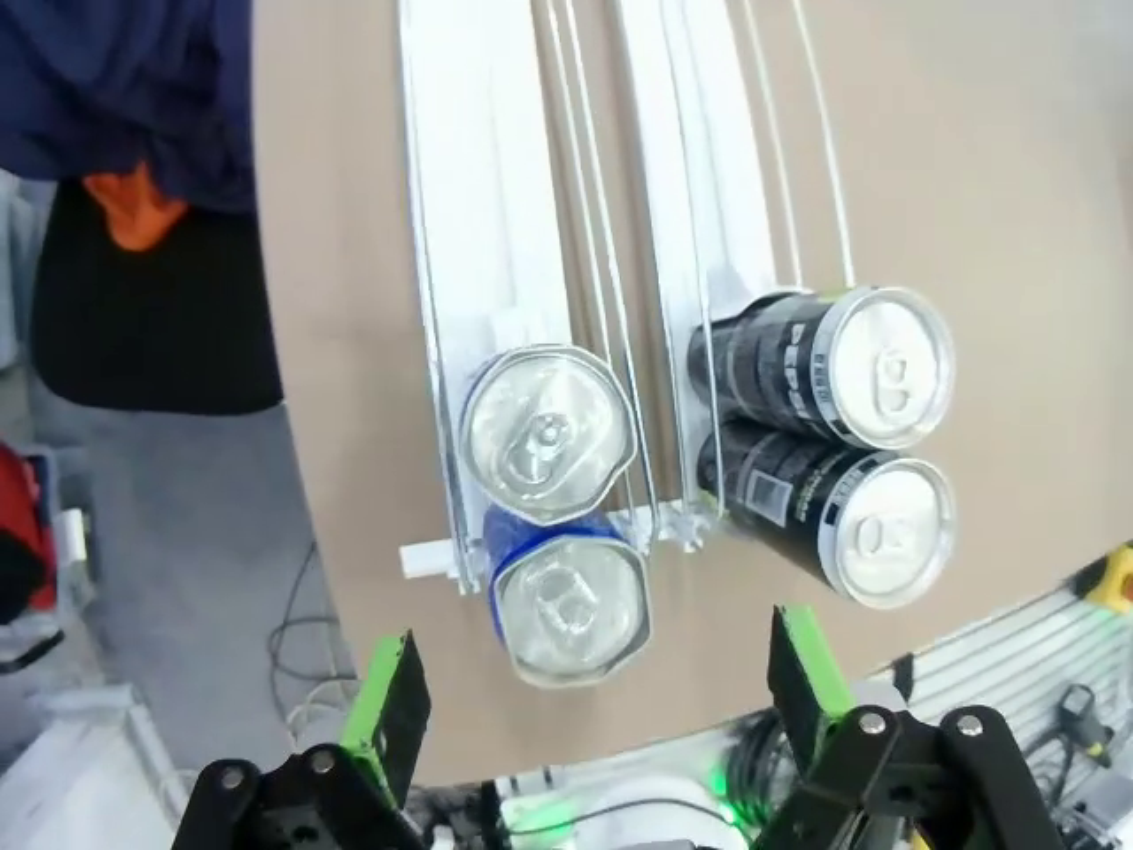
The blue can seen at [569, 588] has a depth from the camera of 18.8 cm.
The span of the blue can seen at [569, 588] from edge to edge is 4.9 cm.
